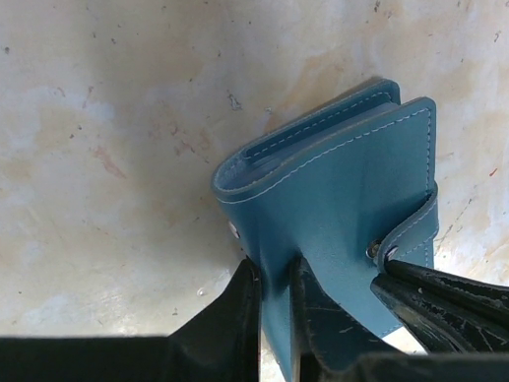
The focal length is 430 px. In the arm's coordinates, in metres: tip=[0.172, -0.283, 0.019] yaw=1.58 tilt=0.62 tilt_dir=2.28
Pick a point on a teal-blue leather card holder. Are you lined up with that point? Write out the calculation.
Teal-blue leather card holder: at (325, 190)
Spot straight below the gripper: (275, 268)
Offset right in the image ≈ 0.012 m
Offset up in the image ≈ 0.031 m
Image right, in the arm's axes = (cos(yaw), sin(yaw)) = (cos(1.58), sin(1.58)) = (-0.009, 1.000)
Image up, in the arm's axes = (-sin(yaw), cos(yaw)) = (-1.000, -0.009)
Move = offset right · image right + offset up · image up = 0.012 · (-0.009, 1.000) + 0.031 · (-1.000, -0.009) = (-0.031, 0.012) m
Goal = tip + move = (0.172, -0.283) + (-0.031, 0.012) = (0.141, -0.271) m
Distance to move = √((-0.031)² + 0.012²) = 0.033 m
Lined up (within 0.02 m)? 0.033 ≥ 0.02, so no
